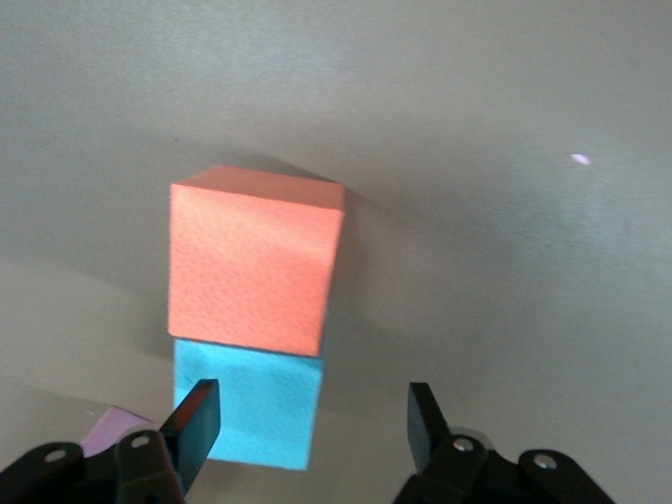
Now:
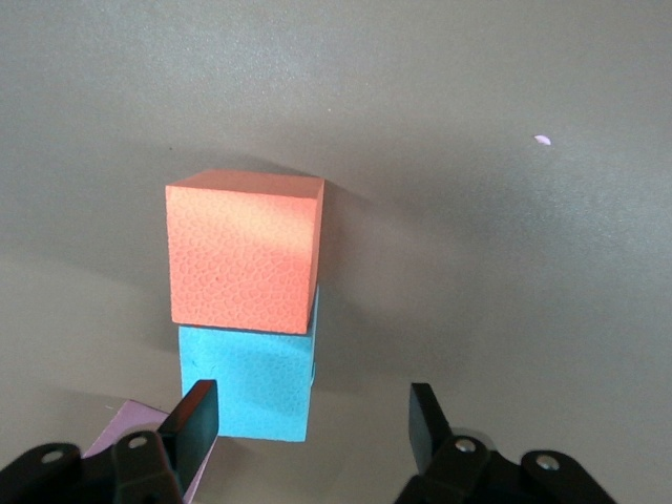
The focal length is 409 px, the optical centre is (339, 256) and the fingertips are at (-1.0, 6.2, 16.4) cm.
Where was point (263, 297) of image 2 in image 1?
[272, 314]
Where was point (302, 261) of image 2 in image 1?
[319, 278]
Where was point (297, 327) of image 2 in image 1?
[307, 347]
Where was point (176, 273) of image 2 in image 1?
[178, 282]
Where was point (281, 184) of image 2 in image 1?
[298, 189]
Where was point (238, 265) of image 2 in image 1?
[248, 277]
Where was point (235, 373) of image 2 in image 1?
[234, 393]
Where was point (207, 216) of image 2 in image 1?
[216, 221]
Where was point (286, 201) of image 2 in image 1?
[304, 209]
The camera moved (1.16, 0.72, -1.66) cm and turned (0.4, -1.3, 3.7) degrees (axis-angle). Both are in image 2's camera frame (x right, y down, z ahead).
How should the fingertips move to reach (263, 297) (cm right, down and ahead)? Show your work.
Same point in image 1: (272, 314)
Lens distortion: small
With the camera's turn undone = (272, 314) rotated by (-0.4, 1.3, -3.7) degrees = (285, 321)
Disparity in y = 321 - 297 = 24 px
Pixels from centre = 321 - 256 = 65 px
Depth = (focal length * move down - pixels from centre * move ahead) / disparity = (409 * 0.72 - 65 * (-1.66)) / 24 = (294.48 - (-107.9)) / 24 = 402.38 / 24 = 16.8 cm
Right of the camera = (x - centre x) * depth / focal length = (263 - 339) * 16.8 / 409 = -3.1 cm
Down from the camera = (y - centre y) * depth / focal length = (297 - 256) * 16.8 / 409 = 1.7 cm
From the fingertips = (right, down, depth) - fingertips = (-3.1, 1.7, 16.8) - (-1.0, 6.2, 16.4) = (-2.1, -4.5, 0.4) cm
Would the fingertips close on that exact spot? no
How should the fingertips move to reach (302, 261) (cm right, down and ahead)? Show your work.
Same point in image 1: (319, 278)
Lens distortion: small
With the camera's turn undone = (319, 278) rotated by (-0.4, 1.3, -3.7) degrees = (330, 282)
Disparity in x = 330 - 302 = 28 px
Pixels from centre = 330 - 339 = -9 px
Depth = (focal length * move right - pixels from centre * move ahead) / disparity = (409 * 1.16 - (-9) * (-1.66)) / 28 = (474.44 - 14.94) / 28 = 459.5 / 28 = 16.4 cm
Right of the camera = (x - centre x) * depth / focal length = (302 - 339) * 16.4 / 409 = -1.5 cm
Down from the camera = (y - centre y) * depth / focal length = (261 - 256) * 16.4 / 409 = 0.2 cm
From the fingertips = (right, down, depth) - fingertips = (-1.5, 0.2, 16.4) - (-1.0, 6.2, 16.4) = (-0.5, -6.0, 0.0) cm
Would the fingertips close on that exact spot? no
